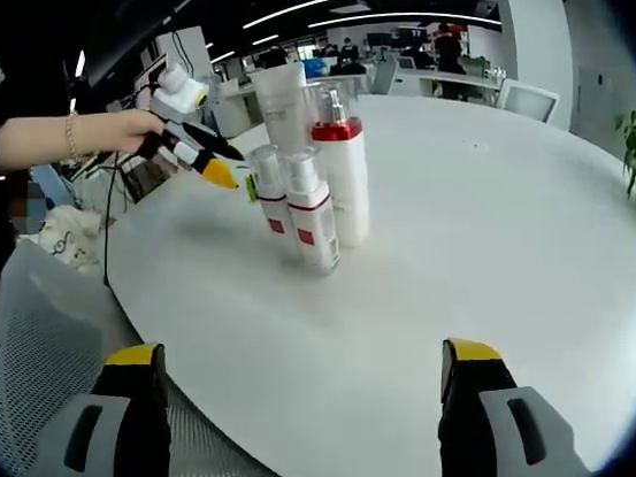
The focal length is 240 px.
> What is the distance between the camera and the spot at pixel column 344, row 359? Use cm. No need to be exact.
17 cm.
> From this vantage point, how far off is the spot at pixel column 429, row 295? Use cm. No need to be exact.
20 cm.
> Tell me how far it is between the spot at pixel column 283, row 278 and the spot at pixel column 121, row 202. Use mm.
1701 mm.
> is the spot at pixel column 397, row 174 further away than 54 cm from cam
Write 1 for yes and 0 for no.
0
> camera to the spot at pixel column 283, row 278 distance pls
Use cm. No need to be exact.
24 cm.
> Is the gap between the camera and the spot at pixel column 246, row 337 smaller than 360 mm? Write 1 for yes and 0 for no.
1
